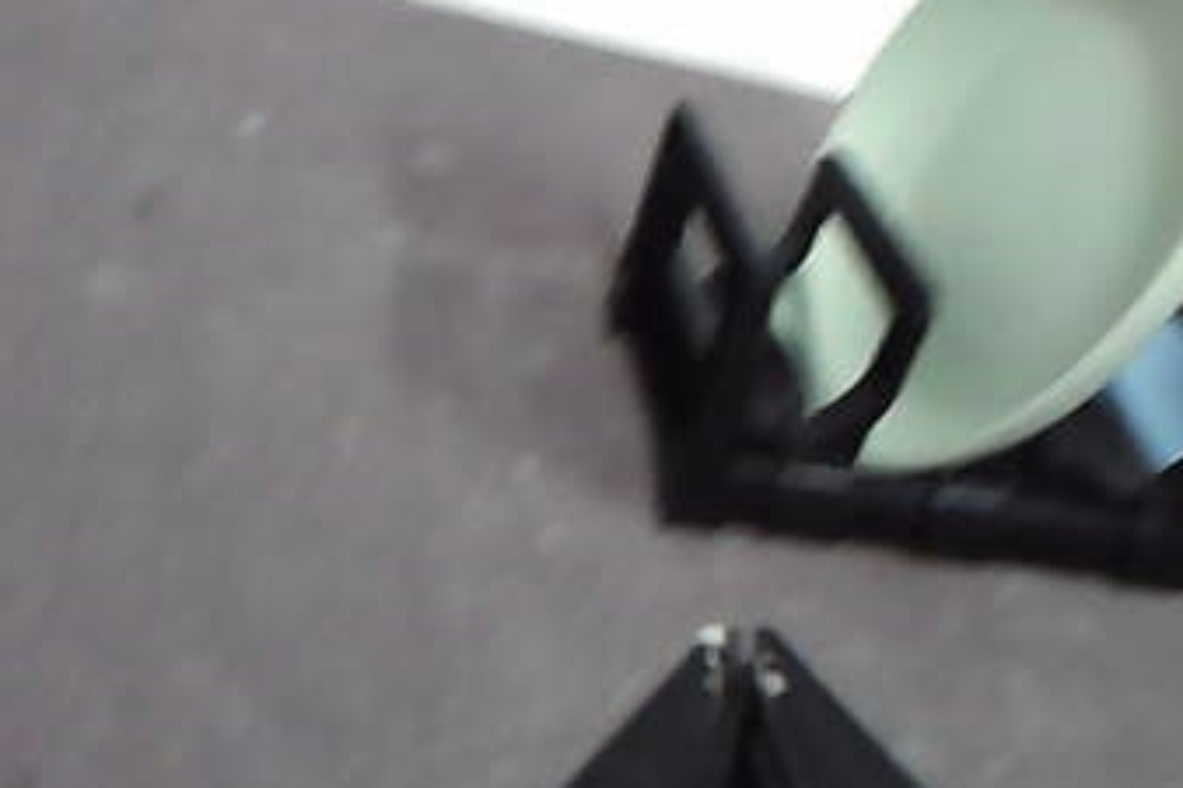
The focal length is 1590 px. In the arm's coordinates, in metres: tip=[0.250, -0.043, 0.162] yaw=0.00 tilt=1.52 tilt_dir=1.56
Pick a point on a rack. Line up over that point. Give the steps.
Rack: pixel (1065, 485)
Spot straight below the gripper: below the image
Offset right in the image ≈ 0.140 m
Offset up in the image ≈ 0.323 m
Image right, in the arm's axes = (cos(yaw), sin(yaw)) = (cos(0.00), sin(0.00)) = (1.000, 0.000)
Image up, in the arm's axes = (-sin(yaw), cos(yaw)) = (0.000, 1.000)
Move = offset right × image right + offset up × image up = 0.140 × (1.000, 0.000) + 0.323 × (0.000, 1.000) = (0.140, 0.323) m
New position = tip + move = (0.250, -0.043) + (0.140, 0.323) = (0.390, 0.280) m
Length of the move = √(0.140² + 0.323²) = 0.352 m
Lined up already (within 0.02 m)? 0.352 ≥ 0.02, so no
